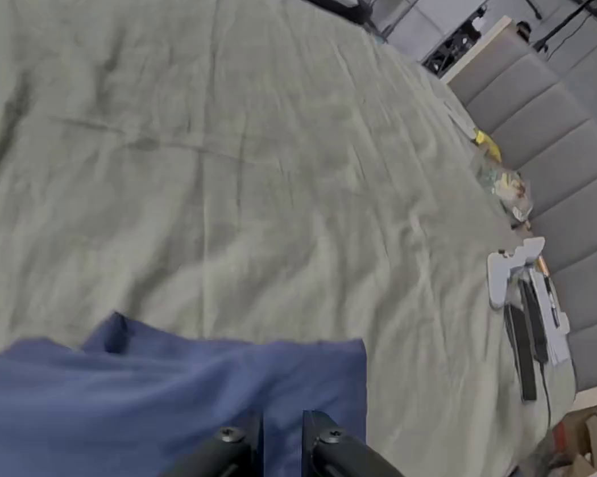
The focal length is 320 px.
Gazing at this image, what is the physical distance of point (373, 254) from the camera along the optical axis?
333mm

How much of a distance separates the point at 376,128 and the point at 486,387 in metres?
0.412

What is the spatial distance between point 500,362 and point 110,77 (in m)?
0.589

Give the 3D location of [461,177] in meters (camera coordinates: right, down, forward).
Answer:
(0.334, -0.131, 0.609)

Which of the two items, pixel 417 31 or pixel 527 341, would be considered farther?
pixel 417 31

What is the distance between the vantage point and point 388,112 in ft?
1.873

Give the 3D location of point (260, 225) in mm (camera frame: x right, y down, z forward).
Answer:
(-32, -11, 271)

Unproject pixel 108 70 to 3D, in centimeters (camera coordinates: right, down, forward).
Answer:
(-19.1, -17.9, 27.1)

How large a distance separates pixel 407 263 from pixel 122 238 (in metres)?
0.294

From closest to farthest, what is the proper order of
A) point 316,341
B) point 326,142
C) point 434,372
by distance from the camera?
point 316,341
point 434,372
point 326,142

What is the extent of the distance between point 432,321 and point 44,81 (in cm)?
47.3

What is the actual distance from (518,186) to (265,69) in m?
0.650

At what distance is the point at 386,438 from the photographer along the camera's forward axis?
0.228 metres

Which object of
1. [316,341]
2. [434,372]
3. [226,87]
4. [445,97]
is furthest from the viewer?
[445,97]

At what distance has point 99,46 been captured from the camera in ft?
0.925

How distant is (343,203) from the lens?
13.72 inches

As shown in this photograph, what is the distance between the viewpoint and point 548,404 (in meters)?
0.420

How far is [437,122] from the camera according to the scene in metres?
0.716

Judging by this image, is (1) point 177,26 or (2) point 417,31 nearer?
(1) point 177,26

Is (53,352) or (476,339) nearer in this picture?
(53,352)

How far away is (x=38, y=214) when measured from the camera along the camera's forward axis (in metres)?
0.174

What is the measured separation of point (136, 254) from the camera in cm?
20.1

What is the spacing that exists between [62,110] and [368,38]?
0.921 m
